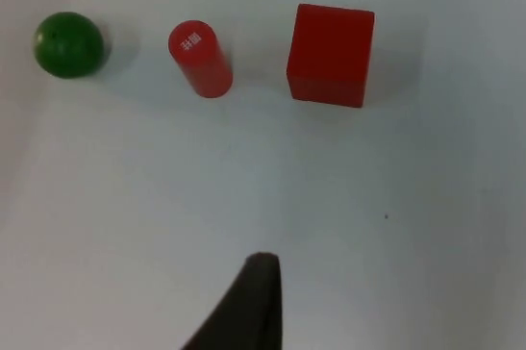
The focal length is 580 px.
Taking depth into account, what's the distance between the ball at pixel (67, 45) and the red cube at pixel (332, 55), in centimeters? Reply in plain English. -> The Euclidean distance from the ball at pixel (67, 45) to the red cube at pixel (332, 55) measures 17.1 cm.
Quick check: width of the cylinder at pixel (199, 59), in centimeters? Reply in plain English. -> The cylinder at pixel (199, 59) measures 2.7 cm across.
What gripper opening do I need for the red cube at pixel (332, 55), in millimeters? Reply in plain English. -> The breadth of the red cube at pixel (332, 55) is about 48 mm.
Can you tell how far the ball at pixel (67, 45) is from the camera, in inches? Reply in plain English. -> The ball at pixel (67, 45) is at a depth of 14.9 in.
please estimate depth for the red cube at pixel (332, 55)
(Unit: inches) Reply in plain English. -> Seen from the camera, the red cube at pixel (332, 55) lies at a depth of 13.8 in.
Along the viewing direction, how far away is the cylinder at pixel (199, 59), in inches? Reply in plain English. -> The distance from the camera to the cylinder at pixel (199, 59) is 13.6 in.
